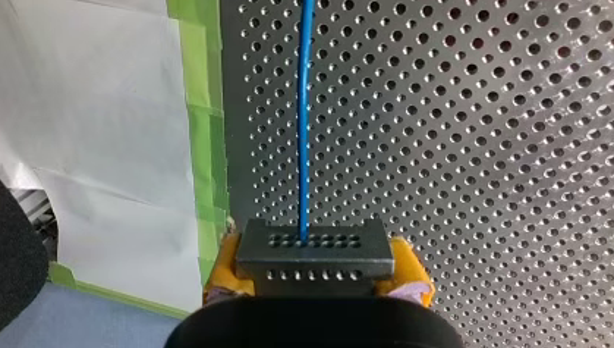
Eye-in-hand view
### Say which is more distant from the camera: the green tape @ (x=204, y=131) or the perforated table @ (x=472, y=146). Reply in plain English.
From the camera's viewpoint, the farther of the green tape @ (x=204, y=131) and the perforated table @ (x=472, y=146) is the green tape.

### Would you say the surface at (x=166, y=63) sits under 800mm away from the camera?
yes

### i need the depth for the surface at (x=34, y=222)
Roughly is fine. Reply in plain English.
The z-distance from the camera to the surface at (x=34, y=222) is 674mm.

